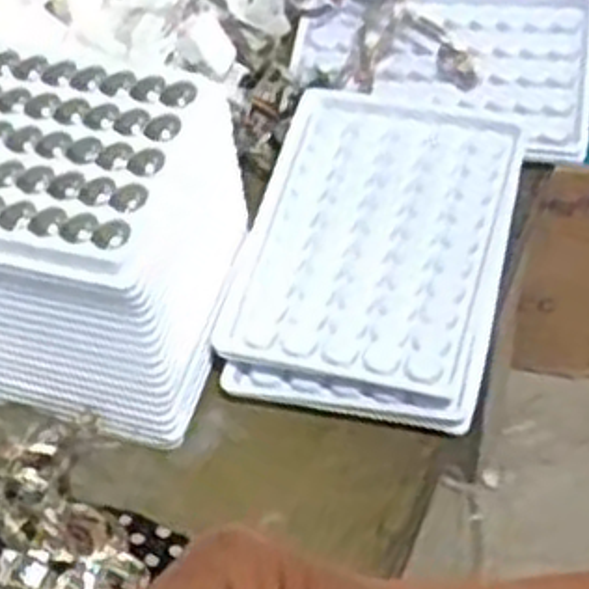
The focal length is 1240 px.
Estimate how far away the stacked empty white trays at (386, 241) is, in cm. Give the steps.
Edge pixels: (395, 104), (338, 413)
Actual size ~ 12.5 cm
Size in pixels = sqrt((395 - 338)**2 + (413 - 104)**2) = 314 px
Distance = focal length * actual size / size in pixels = 1240 * 12.5 / 314 = 49.4 cm
